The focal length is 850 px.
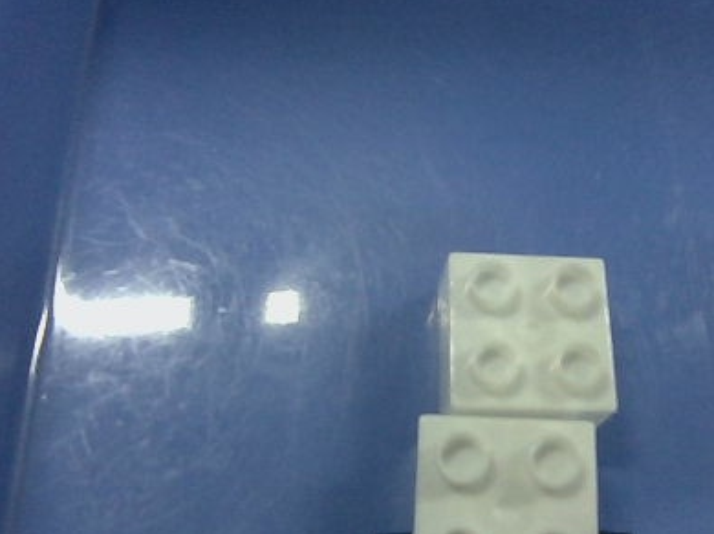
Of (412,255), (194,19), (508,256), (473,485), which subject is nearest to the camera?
(473,485)

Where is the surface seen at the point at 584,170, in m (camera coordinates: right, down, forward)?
(0.054, -0.023, 0.200)

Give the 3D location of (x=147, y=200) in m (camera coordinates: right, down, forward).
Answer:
(-0.046, -0.015, 0.193)

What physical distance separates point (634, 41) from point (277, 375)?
4.98 inches

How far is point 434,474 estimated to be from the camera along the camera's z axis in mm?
147

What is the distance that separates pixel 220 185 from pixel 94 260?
31 millimetres

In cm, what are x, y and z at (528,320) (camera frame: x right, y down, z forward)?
(3.3, 1.1, 16.3)

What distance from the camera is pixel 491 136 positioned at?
203 mm

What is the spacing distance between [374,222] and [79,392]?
0.232 feet

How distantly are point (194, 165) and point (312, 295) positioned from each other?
41mm

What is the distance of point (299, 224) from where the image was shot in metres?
0.192

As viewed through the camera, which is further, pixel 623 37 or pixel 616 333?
pixel 623 37

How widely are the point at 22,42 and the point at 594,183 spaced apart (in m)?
0.130

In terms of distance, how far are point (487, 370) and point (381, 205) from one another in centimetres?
5.3

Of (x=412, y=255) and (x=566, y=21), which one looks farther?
(x=566, y=21)

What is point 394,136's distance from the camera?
202mm

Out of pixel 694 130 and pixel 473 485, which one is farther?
pixel 694 130

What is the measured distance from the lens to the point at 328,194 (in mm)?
195

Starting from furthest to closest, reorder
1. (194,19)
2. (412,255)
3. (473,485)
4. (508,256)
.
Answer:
(194,19) → (412,255) → (508,256) → (473,485)

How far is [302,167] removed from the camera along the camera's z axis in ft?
0.649

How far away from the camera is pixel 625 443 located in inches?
6.83

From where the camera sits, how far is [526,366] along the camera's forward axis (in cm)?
15.9

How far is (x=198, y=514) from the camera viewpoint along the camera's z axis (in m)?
0.165
